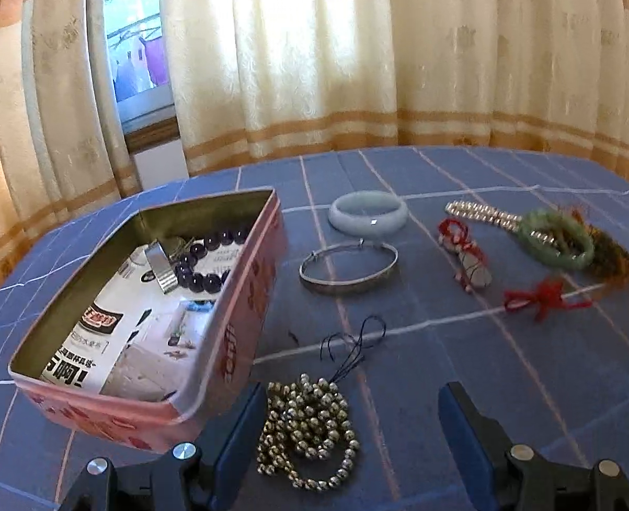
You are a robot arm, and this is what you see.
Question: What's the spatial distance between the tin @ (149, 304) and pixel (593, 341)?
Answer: 31.3 centimetres

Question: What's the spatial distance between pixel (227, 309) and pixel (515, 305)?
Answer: 16.8 centimetres

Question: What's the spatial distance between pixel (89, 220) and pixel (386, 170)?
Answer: 47.4 centimetres

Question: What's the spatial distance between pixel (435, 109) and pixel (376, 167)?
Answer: 51.2 centimetres

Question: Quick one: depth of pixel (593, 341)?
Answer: 13.6 centimetres

